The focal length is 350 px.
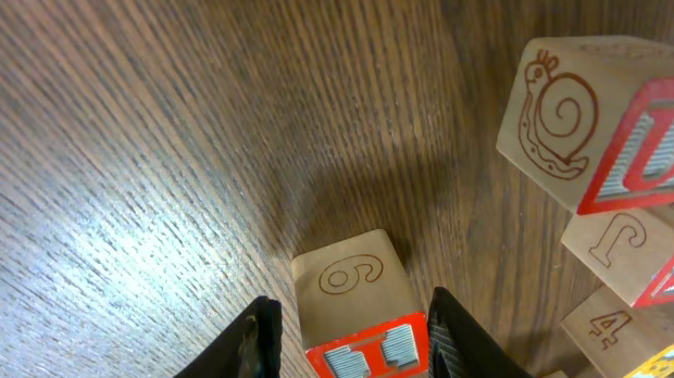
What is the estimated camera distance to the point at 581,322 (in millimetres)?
160

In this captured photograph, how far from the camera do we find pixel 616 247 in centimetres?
10.8

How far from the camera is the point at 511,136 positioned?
0.299 feet

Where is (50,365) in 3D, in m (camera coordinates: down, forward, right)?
(0.055, 0.111, -0.090)

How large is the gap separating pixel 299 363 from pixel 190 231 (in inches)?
3.08

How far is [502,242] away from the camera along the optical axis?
4.87 inches

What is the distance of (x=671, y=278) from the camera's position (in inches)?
3.95

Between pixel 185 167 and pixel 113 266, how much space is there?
3.7 cm

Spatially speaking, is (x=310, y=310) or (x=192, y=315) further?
(x=192, y=315)

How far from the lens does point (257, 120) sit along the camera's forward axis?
80mm

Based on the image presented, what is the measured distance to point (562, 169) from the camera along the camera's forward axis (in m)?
0.076

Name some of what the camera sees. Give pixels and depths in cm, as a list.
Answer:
- red-lettered cube (352, 281): 9.3 cm
- tabletop (157, 156): 8.0 cm

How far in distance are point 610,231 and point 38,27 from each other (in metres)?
0.153

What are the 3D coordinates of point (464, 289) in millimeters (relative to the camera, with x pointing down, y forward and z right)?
(39, 135, 49)

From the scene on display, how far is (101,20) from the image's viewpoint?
0.207 ft

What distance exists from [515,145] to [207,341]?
0.115 meters

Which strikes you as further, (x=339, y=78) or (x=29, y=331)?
(x=29, y=331)
